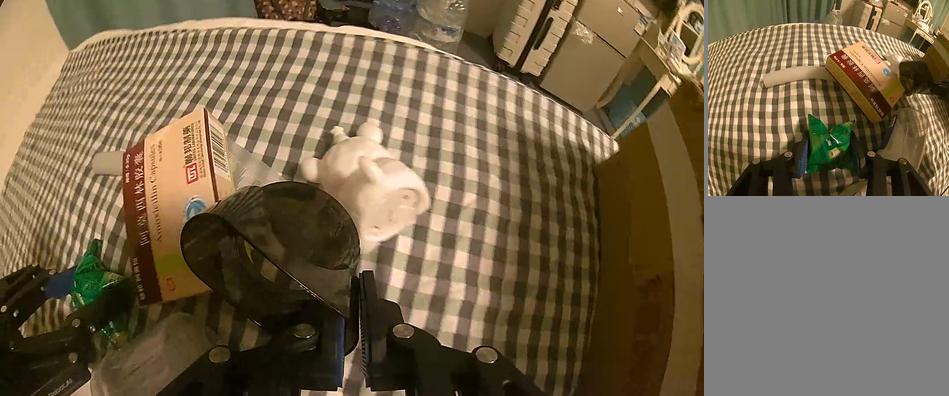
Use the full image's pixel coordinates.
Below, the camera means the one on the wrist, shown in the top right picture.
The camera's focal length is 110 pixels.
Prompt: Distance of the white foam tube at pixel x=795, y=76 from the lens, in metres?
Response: 0.157

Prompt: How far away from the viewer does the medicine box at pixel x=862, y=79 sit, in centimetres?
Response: 12.6

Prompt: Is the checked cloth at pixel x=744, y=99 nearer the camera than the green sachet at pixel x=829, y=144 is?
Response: Nope

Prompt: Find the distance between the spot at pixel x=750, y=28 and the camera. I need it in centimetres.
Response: 69.7

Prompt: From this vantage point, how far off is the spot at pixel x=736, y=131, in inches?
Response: 4.1

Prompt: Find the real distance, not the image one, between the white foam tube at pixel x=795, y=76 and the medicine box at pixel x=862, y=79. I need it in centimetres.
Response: 9.4

